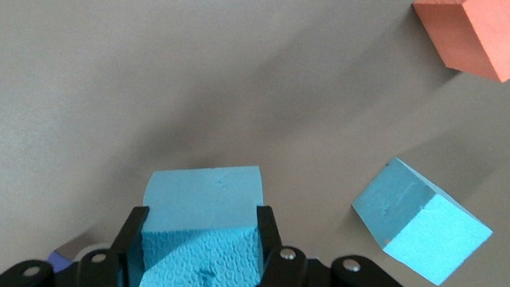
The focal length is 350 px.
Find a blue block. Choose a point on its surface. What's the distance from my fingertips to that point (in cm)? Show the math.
Where the fingertips would meet: pixel (202, 222), depth ≈ 16.4 cm
Blue block: pixel (202, 200), depth ≈ 15.2 cm
Ahead = object depth - fingertip depth = 15.2 - 16.4 = -1.2 cm
Right of the fingertips ≈ 0.1 cm
Down from the fingertips ≈ -1.4 cm
Straight-line distance = sqrt(ahead^2 + right^2 + down^2) = sqrt((-1.2)^2 + 0.1^2 + (-1.4)^2) = 1.8 cm
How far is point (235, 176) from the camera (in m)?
0.173
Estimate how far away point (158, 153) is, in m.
0.298
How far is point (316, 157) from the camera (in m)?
0.301
